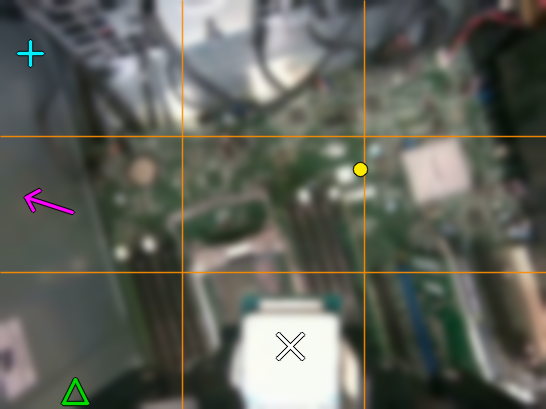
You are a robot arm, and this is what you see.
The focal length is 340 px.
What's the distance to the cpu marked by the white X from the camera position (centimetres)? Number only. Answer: 14.2
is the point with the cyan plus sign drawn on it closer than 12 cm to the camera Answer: nope
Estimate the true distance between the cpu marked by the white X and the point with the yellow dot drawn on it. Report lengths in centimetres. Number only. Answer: 16.0
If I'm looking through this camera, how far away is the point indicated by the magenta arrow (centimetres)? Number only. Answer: 18.3
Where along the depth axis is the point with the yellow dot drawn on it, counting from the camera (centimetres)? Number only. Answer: 26.1
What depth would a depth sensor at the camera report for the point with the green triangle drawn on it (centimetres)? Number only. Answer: 17.8
